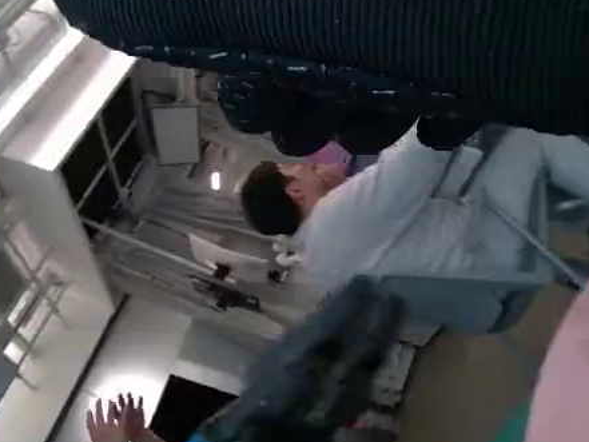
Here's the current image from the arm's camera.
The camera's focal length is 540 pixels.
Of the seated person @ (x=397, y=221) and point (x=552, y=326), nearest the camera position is the seated person @ (x=397, y=221).
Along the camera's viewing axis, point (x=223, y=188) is 17.9ft out.
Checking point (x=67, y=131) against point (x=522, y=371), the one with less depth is point (x=522, y=371).
